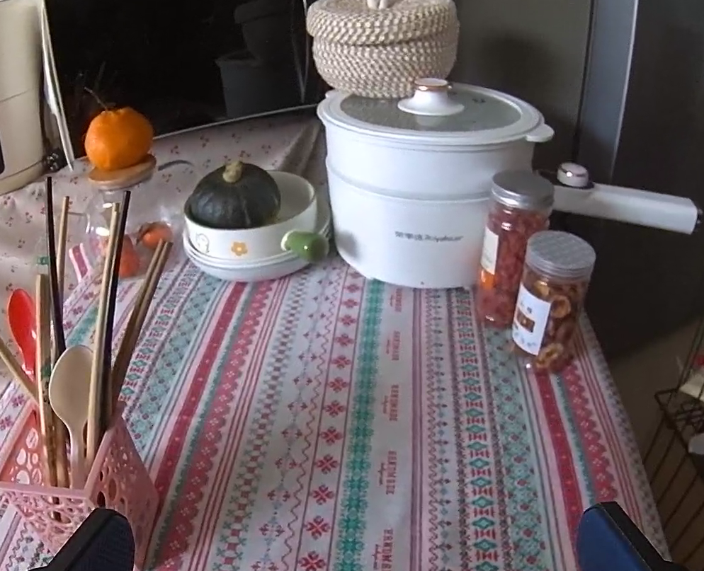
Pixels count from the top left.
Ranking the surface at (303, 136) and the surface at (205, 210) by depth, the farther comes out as the surface at (303, 136).
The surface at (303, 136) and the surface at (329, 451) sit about 574mm from each other.
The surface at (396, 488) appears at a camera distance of 359mm.
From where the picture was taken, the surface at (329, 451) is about 391mm away.
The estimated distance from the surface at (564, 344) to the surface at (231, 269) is 357mm.
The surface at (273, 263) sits 563mm from the camera.
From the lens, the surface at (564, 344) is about 445mm away.
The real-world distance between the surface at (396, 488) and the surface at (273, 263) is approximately 295mm.
